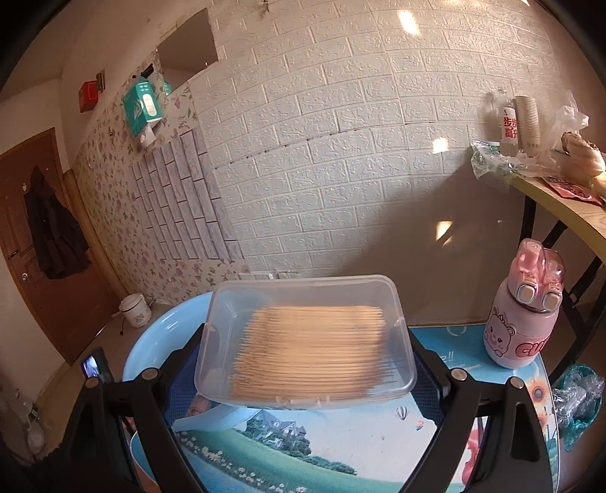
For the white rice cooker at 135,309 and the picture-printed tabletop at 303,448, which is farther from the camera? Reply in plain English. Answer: Probably the white rice cooker.
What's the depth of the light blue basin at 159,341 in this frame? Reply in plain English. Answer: Approximately 31.6 cm.
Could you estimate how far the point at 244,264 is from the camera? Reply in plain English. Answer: It's 100.2 cm away.
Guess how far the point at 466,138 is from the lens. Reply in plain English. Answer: Depth: 47.7 cm.
